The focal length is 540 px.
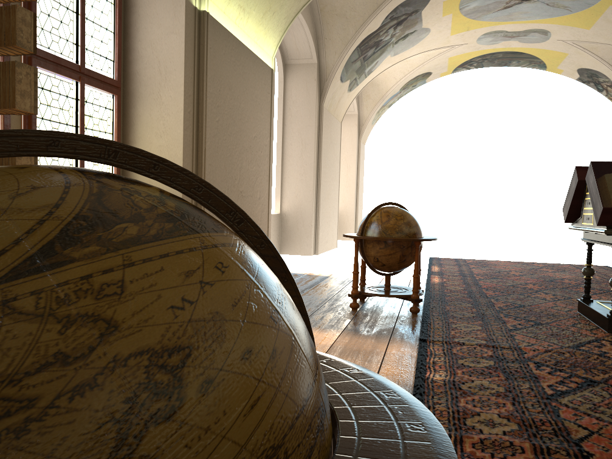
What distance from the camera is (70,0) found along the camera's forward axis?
6.19 m

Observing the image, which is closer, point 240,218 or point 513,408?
point 240,218

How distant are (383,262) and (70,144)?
6.40m

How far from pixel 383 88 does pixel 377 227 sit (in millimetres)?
15730

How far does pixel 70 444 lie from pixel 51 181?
0.36m

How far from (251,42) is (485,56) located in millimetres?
14863

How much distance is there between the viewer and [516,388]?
403 centimetres

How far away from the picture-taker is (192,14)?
23.8 feet

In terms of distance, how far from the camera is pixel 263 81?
996cm

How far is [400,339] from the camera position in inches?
219

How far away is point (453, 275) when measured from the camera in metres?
11.0

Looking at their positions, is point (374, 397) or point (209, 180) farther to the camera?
point (209, 180)

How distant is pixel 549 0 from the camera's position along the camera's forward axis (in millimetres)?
15602

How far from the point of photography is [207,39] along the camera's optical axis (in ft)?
24.6

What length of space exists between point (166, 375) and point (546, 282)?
10993mm

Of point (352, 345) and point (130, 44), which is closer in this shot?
point (352, 345)

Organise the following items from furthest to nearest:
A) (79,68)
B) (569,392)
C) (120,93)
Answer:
(120,93)
(79,68)
(569,392)

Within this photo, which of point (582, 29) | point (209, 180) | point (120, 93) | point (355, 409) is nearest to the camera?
point (355, 409)

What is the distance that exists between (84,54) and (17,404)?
6683 millimetres

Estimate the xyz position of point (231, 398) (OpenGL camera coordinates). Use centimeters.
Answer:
(-8, -19, -60)

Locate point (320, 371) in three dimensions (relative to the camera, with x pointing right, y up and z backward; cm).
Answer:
(2, -22, -85)

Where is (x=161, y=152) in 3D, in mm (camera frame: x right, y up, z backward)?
(-1927, 1031, -7191)

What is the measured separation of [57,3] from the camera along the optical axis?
5989mm
